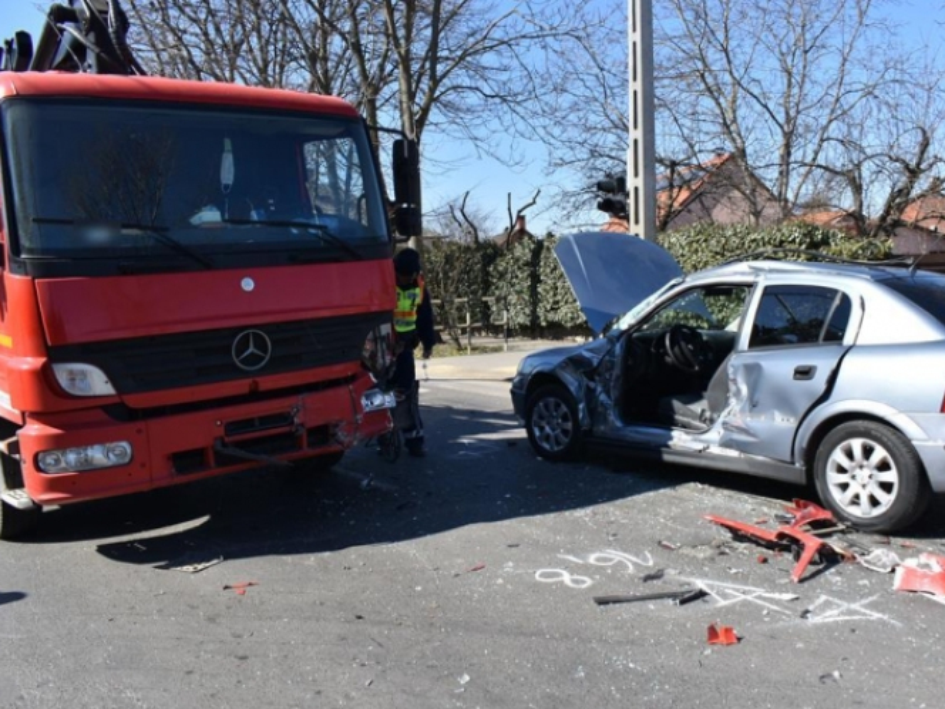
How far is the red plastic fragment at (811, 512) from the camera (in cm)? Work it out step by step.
Endpoints: (788, 524), (836, 520)
Physical span: about 29.2 cm
Span in pixels = sqrt((836 - 788)^2 + (524 - 520)^2) = 48 px
Focal length: about 860 px
Distance from the camera = focal length * physical span / span in pixels = 860 * 29.2 / 48 = 523.2 cm
